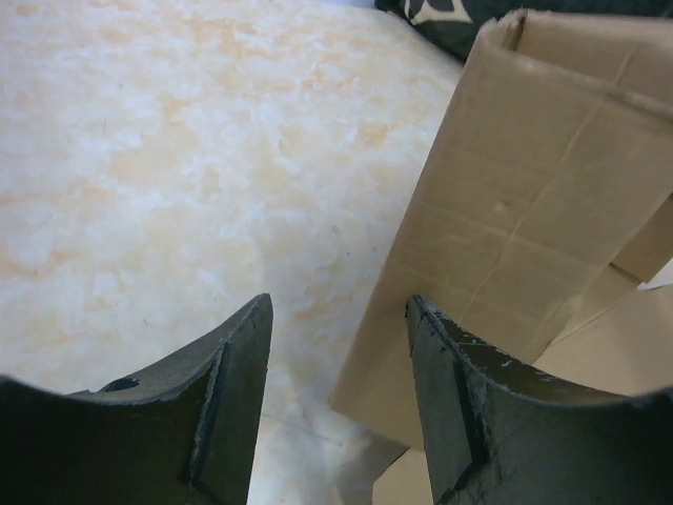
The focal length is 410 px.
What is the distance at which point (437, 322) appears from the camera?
0.380 ft

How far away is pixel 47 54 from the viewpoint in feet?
1.145

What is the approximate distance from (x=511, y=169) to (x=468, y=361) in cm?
6.1

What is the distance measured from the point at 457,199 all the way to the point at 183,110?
0.314 meters

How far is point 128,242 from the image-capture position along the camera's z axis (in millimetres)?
282

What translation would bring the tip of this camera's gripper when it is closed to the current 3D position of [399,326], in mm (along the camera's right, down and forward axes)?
(21, 9, 7)

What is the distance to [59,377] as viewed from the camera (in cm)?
22.7

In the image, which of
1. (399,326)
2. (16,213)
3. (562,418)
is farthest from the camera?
(16,213)

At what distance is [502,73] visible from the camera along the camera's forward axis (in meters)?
0.106

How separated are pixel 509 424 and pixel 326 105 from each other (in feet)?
1.359

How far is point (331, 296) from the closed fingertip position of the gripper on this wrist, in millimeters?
162

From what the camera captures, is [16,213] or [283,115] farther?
[283,115]

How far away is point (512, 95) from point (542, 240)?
0.151 ft

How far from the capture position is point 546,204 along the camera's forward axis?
0.399 feet

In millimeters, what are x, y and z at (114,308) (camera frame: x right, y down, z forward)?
(-143, 35, 256)

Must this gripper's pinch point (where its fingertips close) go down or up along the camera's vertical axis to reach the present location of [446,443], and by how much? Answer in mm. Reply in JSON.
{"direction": "down", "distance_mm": 26}

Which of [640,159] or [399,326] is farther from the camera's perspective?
[399,326]

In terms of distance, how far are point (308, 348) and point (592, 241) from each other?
0.200m

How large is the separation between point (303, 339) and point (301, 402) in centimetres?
4.3

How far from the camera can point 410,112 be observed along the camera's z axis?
47.4 cm

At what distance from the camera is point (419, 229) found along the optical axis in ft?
0.443

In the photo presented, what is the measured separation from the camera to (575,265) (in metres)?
0.128

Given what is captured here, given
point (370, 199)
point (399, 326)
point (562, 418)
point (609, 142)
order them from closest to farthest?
point (562, 418) → point (609, 142) → point (399, 326) → point (370, 199)

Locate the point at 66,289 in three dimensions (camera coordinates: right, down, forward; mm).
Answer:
(-171, 23, 253)

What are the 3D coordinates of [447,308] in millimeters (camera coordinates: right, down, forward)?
(38, 20, 148)

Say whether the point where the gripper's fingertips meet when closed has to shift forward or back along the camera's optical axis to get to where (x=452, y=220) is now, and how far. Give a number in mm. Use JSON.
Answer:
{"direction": "back", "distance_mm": 18}

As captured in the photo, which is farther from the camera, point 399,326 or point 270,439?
point 270,439
